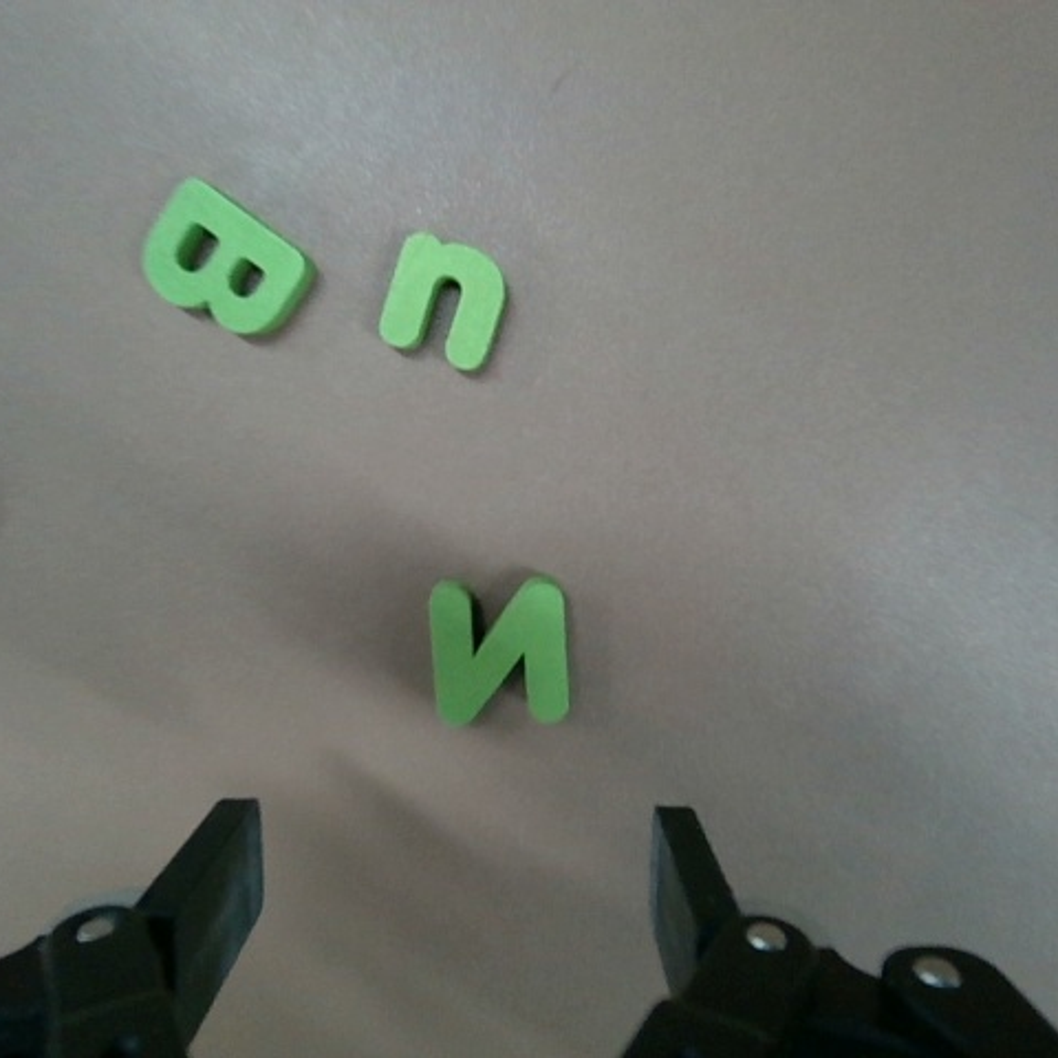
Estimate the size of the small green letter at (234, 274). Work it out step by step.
Real size ~ 3.3 cm
Edges: (156, 221), (289, 312)
Apparent size = sqrt((289 - 156)**2 + (312 - 221)**2) = 161 px
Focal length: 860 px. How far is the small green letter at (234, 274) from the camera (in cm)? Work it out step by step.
Distance from the camera = focal length * real size / apparent size = 860 * 3.3 / 161 = 17.6 cm
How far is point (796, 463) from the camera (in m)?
0.19
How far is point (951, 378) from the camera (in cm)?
18.5
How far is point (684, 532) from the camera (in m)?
0.19
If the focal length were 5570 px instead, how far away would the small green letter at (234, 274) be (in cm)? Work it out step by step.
Distance from the camera = focal length * real size / apparent size = 5570 * 3.3 / 161 = 114.2 cm
